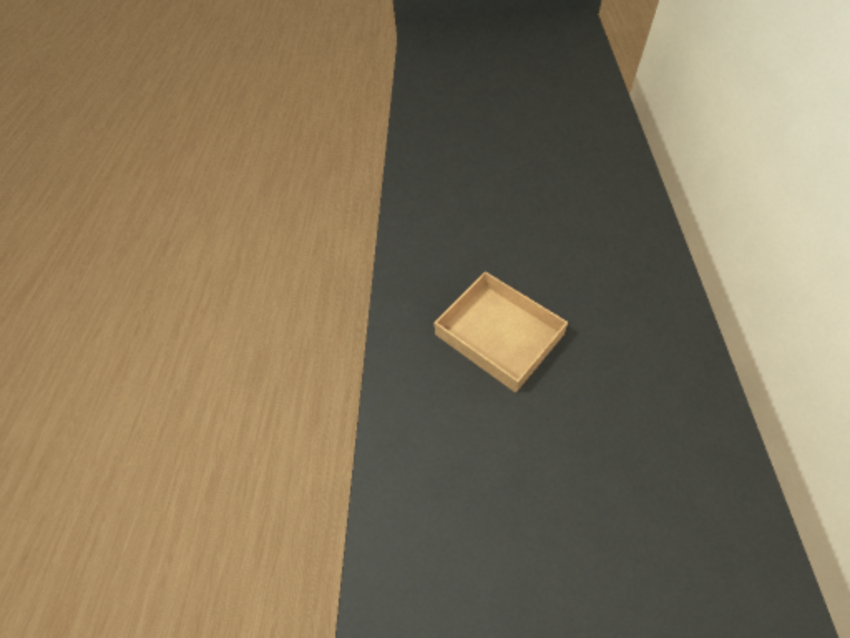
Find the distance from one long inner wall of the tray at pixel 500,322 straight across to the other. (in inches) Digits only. 4.8
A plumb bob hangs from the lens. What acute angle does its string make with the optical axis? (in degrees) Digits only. 33
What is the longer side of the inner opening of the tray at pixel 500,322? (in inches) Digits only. 5.9
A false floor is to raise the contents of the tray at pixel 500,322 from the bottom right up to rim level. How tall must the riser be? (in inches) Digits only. 1.3
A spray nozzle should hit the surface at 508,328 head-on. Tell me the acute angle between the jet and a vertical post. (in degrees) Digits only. 0
